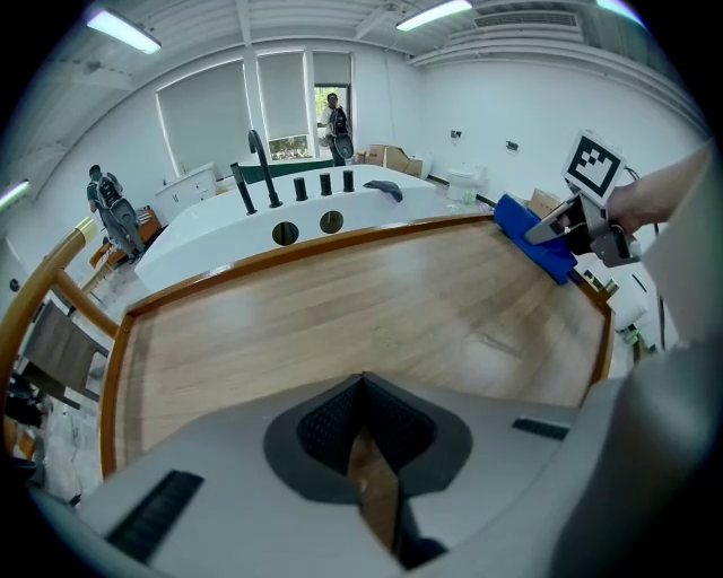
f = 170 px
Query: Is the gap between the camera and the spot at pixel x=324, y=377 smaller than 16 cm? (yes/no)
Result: Yes.
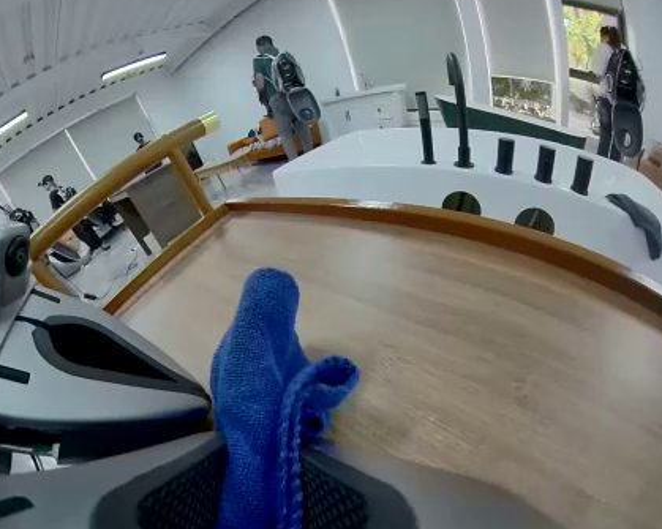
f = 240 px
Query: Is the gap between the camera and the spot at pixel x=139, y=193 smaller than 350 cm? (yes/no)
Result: Yes.
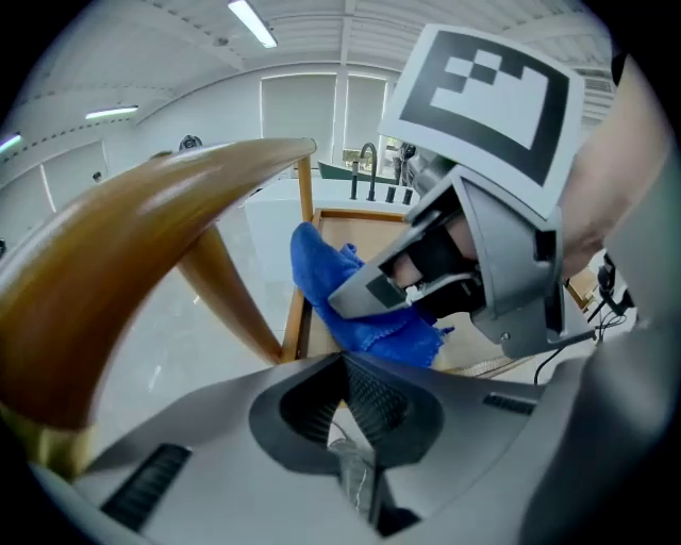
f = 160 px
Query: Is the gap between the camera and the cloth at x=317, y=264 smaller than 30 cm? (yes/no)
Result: Yes.
